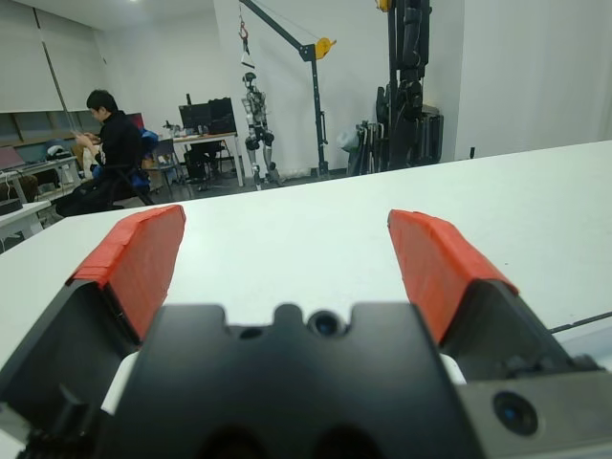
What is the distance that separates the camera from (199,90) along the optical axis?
395.9 centimetres

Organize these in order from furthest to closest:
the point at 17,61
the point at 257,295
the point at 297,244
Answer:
the point at 17,61 > the point at 297,244 > the point at 257,295

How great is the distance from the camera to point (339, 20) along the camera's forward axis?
2984mm

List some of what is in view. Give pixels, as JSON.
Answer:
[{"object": "person", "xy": [106, 152]}]

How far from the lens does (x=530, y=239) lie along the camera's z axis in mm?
316

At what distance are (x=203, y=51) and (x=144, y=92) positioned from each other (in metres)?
1.055

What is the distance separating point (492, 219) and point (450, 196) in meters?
0.105

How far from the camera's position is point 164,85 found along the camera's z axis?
13.154 feet

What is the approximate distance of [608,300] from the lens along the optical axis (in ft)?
0.710

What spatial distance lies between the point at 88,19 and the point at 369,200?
514.8cm

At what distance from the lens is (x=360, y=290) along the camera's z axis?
0.880ft

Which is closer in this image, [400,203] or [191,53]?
[400,203]

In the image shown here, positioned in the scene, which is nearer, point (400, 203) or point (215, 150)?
point (400, 203)

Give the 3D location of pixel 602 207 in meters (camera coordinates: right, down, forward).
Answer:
(0.424, -0.045, 0.372)

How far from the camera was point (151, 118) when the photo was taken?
4219 mm

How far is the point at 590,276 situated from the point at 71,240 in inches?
27.04

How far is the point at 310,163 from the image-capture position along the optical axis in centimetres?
342.2

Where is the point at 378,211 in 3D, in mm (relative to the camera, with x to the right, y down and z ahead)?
(139, -44, 441)
